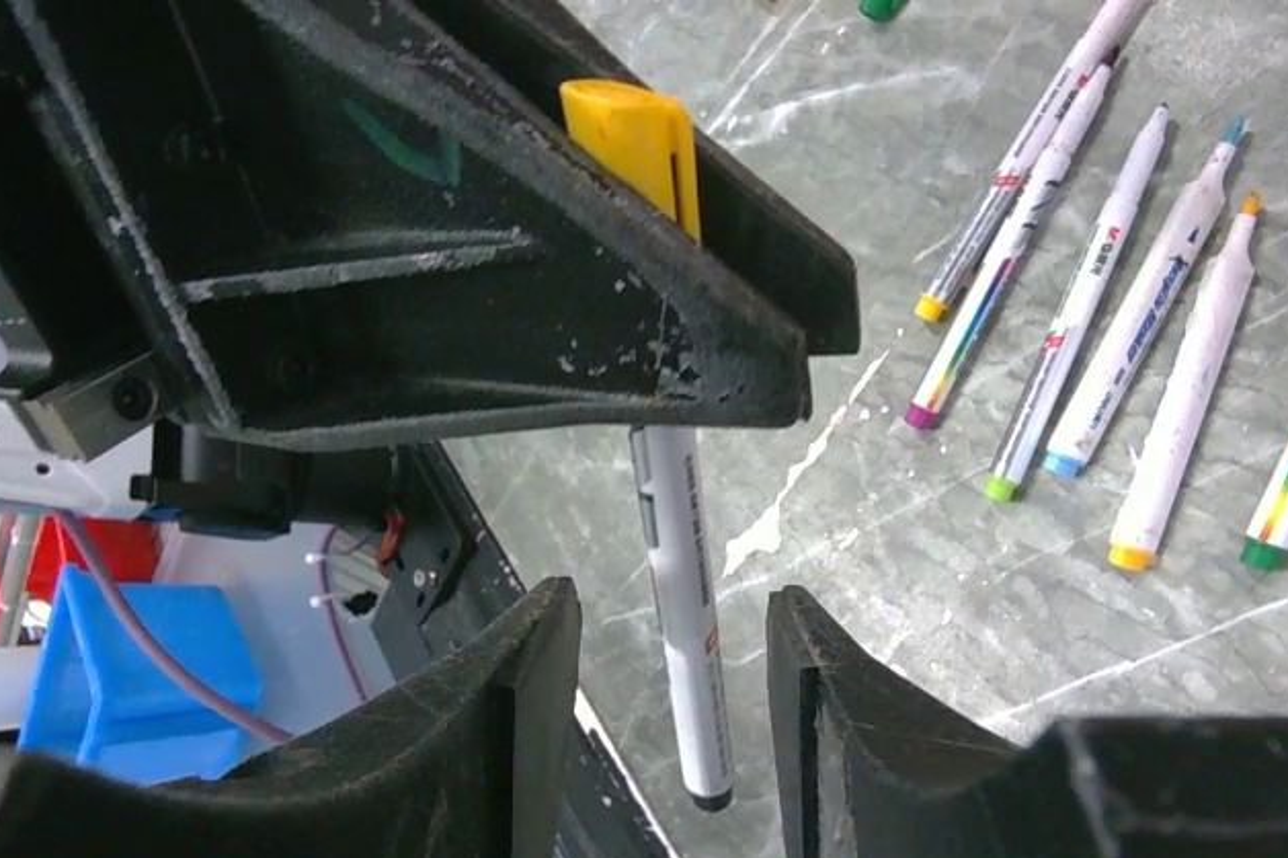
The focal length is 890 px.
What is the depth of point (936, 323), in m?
0.32
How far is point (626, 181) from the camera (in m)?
0.11
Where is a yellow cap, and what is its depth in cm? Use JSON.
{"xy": [1131, 559], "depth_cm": 26.1}
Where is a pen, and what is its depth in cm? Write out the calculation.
Position in the image: (1059, 349)
Edges: (994, 500), (1166, 107)
Apparent size = sqrt((1166 - 994)^2 + (500 - 107)^2) = 429 px
Physical size: about 12.9 cm
Distance from the camera = focal length * physical size / apparent size = 890 * 12.9 / 429 = 26.8 cm
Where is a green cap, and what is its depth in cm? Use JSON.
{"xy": [1264, 555], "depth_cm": 23.9}
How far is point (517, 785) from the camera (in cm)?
9.9
